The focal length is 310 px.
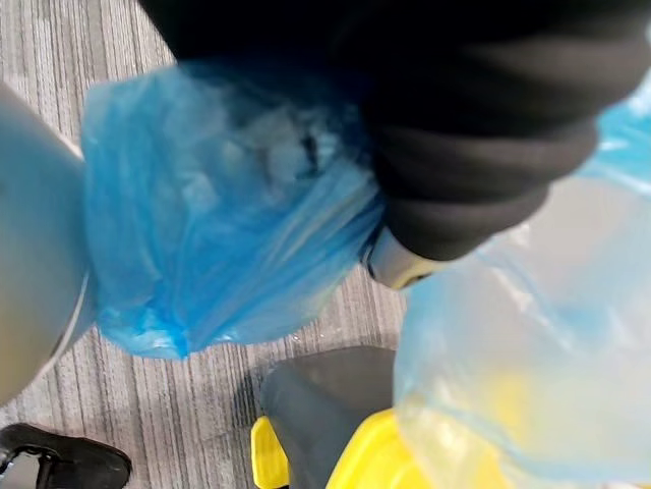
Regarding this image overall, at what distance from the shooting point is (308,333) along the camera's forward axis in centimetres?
63.6

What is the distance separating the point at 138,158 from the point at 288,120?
0.038m

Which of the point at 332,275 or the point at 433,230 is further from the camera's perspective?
the point at 332,275

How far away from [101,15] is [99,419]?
673 millimetres

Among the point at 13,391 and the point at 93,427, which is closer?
the point at 13,391

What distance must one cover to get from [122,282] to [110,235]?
0.55 inches

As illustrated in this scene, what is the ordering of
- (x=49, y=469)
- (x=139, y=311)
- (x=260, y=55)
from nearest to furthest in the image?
(x=260, y=55)
(x=139, y=311)
(x=49, y=469)

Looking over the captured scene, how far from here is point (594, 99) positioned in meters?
0.045

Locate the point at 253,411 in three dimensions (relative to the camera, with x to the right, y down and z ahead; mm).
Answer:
(-153, 298, 578)

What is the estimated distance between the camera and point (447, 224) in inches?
2.62

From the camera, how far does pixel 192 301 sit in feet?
0.289

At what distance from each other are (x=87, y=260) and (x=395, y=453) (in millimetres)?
238

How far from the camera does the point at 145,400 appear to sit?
51.1cm

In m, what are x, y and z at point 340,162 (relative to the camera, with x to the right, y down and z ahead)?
(0.001, -0.021, 0.072)

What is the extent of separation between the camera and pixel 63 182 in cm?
7.6

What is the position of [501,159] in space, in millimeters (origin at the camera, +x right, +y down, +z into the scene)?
(29, -16, 53)

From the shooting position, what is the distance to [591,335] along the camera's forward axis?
162mm

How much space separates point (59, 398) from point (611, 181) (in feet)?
2.243

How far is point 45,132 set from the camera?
8.3 centimetres

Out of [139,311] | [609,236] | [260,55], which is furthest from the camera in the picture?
[609,236]

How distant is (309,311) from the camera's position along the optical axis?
0.111 meters

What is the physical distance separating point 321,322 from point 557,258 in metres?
0.528
